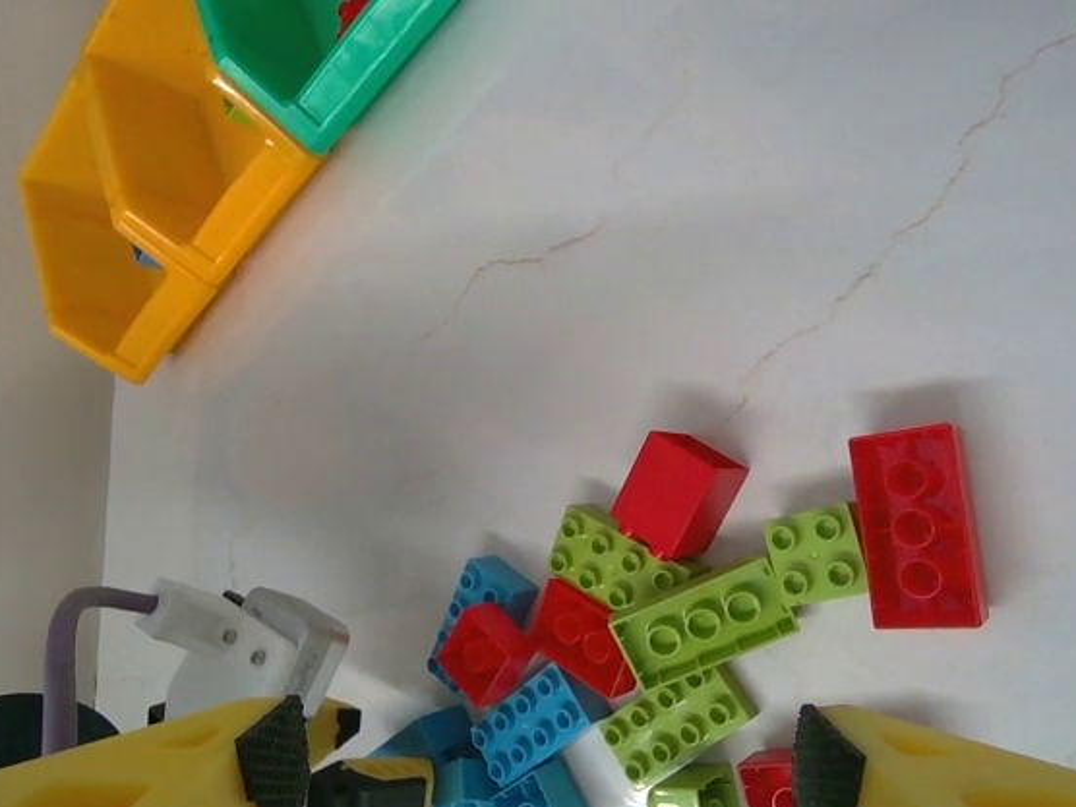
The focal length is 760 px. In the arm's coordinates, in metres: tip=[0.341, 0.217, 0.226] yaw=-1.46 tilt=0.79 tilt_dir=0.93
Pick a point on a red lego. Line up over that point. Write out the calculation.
Red lego: pixel (916, 513)
Where the gripper would land: (896, 590)
Gap right in the image ~ 0.006 m
Gap up in the image ~ 0.025 m
Image right, in the arm's axes = (cos(yaw), sin(yaw)) = (cos(-1.46), sin(-1.46)) = (0.111, -0.994)
Image up, in the arm's axes = (-sin(yaw), cos(yaw)) = (0.994, 0.111)
Move = gap right * image right + gap up * image up = 0.006 * (0.111, -0.994) + 0.025 * (0.994, 0.111) = (0.026, -0.003) m
Target = tip + move = (0.341, 0.217) + (0.026, -0.003) = (0.367, 0.214) m
Distance to move = sqrt(0.026**2 + (-0.003)**2) = 0.026 m
Already lined up (within 0.02 m)? 0.026 >= 0.02, so no
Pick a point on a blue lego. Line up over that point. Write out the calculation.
Blue lego: pixel (550, 711)
Where the gripper would land: (896, 590)
Gap right in the image ~ -0.142 m
Gap up in the image ~ -0.065 m
Image right, in the arm's axes = (cos(yaw), sin(yaw)) = (cos(-1.46), sin(-1.46)) = (0.111, -0.994)
Image up, in the arm's axes = (-sin(yaw), cos(yaw)) = (0.994, 0.111)
Move = gap right * image right + gap up * image up = -0.142 * (0.111, -0.994) + (-0.065) * (0.994, 0.111) = (-0.080, 0.134) m
Target = tip + move = (0.341, 0.217) + (-0.080, 0.134) = (0.261, 0.351) m
Distance to move = sqrt((-0.080)**2 + 0.134**2) = 0.156 m
Already lined up (within 0.02 m)? 0.156 >= 0.02, so no
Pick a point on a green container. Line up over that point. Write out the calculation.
Green container: pixel (314, 78)
Where the gripper would land: (896, 590)
Gap right in the image ~ -0.274 m
Gap up in the image ~ 0.249 m
Image right, in the arm's axes = (cos(yaw), sin(yaw)) = (cos(-1.46), sin(-1.46)) = (0.111, -0.994)
Image up, in the arm's axes = (-sin(yaw), cos(yaw)) = (0.994, 0.111)
Move = gap right * image right + gap up * image up = -0.274 * (0.111, -0.994) + 0.249 * (0.994, 0.111) = (0.217, 0.300) m
Target = tip + move = (0.341, 0.217) + (0.217, 0.300) = (0.558, 0.517) m
Distance to move = sqrt(0.217**2 + 0.300**2) = 0.370 m
Already lined up (within 0.02 m)? 0.370 >= 0.02, so no
